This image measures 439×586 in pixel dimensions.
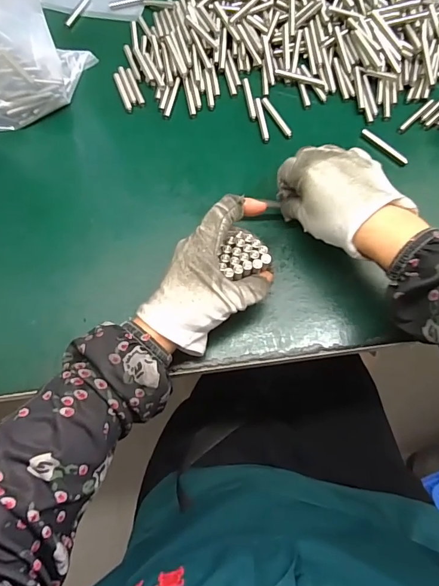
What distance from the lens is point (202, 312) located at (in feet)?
1.019

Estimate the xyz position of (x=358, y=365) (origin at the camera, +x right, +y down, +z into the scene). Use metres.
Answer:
(0.196, 0.098, 0.564)

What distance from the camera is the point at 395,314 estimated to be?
0.289 metres

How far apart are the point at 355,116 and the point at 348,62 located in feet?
0.246

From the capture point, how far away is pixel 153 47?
1.537 feet

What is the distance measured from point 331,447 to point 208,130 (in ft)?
1.335

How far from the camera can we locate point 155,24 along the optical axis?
48.8cm

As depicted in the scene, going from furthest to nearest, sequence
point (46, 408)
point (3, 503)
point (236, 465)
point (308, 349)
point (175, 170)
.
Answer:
1. point (236, 465)
2. point (175, 170)
3. point (308, 349)
4. point (46, 408)
5. point (3, 503)

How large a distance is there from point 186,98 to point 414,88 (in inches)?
10.33

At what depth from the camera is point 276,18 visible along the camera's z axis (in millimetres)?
453

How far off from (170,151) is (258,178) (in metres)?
0.103

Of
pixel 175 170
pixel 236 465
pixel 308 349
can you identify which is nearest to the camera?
pixel 308 349

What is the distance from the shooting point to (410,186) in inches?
15.59

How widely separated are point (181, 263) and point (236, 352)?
9.5 centimetres

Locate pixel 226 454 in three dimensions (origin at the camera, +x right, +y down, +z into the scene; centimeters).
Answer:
(1.0, 19.0, 50.2)

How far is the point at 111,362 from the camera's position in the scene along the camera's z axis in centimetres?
29.1

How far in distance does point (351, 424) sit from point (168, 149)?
406 mm

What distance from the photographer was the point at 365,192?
28.7cm

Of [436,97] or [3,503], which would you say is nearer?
[3,503]

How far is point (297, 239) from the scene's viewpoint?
1.270 feet

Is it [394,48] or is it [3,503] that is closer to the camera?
[3,503]

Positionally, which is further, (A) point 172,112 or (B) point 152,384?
(A) point 172,112

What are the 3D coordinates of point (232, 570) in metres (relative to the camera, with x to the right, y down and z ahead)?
(0.009, 0.162, 0.255)
